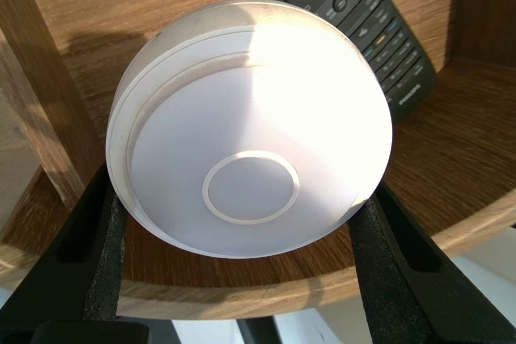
Distance of the white dome at pixel column 252, row 140 from the lens?
A: 14.6 centimeters B: 8.3 centimeters
Answer:
B
To grasp the white dome at pixel column 252, row 140, what opening width is needed?
A: 10.5 centimeters B: 3.7 centimeters C: 5.2 centimeters D: 7.4 centimeters
Answer:
D
How far does the camera sit from the remote control at pixel column 388, row 52?
A: 33.5 centimeters B: 20.4 centimeters
Answer:
B
In the actual world, the white dome at pixel column 252, row 140 is how far from the remote control at pixel column 388, row 52?
A: 9.0 centimeters B: 17.0 centimeters
Answer:
B
